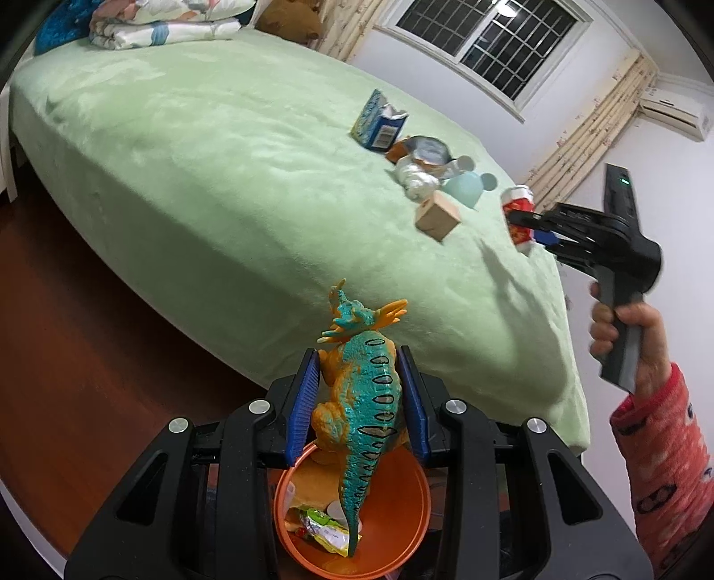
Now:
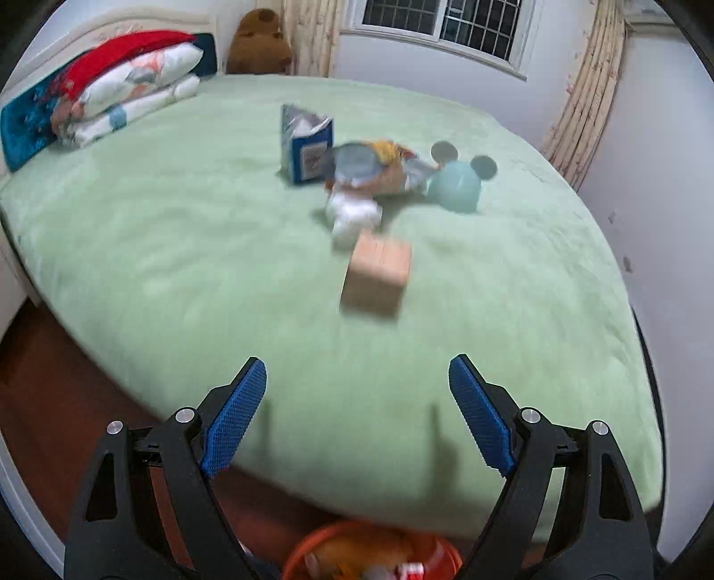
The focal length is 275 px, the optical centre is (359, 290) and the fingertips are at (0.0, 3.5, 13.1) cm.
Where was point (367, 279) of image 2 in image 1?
[444, 213]
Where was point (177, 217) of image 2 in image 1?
[285, 133]
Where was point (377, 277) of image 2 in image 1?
[449, 214]
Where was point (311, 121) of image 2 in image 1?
[391, 110]
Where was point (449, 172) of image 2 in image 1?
[465, 177]
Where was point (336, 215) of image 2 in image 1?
[411, 176]
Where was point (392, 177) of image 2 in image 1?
[443, 167]
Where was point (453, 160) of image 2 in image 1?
[470, 170]
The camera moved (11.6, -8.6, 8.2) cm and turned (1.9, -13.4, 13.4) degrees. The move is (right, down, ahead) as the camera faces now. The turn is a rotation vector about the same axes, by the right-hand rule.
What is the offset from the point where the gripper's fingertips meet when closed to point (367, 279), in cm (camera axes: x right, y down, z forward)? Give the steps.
Same point in image 1: (444, 213)
Lens distortion: small
Without the rotation = (444, 213) rotated by (-1.9, 13.4, -13.4) degrees = (497, 189)
Shift in x = 497 - 367 = 130 px
Pixels from centre = 497 - 359 = 138 px
Depth = (focal length * move right - pixels from centre * move ahead) / shift = (275 * 11.6 - 138 * 8.2) / 130 = (3190 - 1131.6) / 130 = 2058.4 / 130 = 15.8 cm
Right of the camera = (x - centre x) * depth / focal length = (367 - 359) * 15.8 / 275 = 0.5 cm
Down from the camera = (y - centre y) * depth / focal length = (279 - 290) * 15.8 / 275 = -0.6 cm
Offset = (right, down, depth) - fingertips = (0.5, -0.6, 15.8) - (0.0, 3.5, 13.1) = (0.5, -4.1, 2.7) cm
Between the fingers? no
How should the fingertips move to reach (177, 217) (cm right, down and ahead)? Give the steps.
Same point in image 1: (285, 133)
Lens distortion: too large to triangulate
Depth ≈ 21.4 cm
Right of the camera ≈ -17.3 cm
Down from the camera ≈ -6.9 cm
Offset = (right, down, depth) - fingertips = (-17.3, -6.9, 21.4) - (0.0, 3.5, 13.1) = (-17.3, -10.4, 8.3) cm
Between the fingers? no
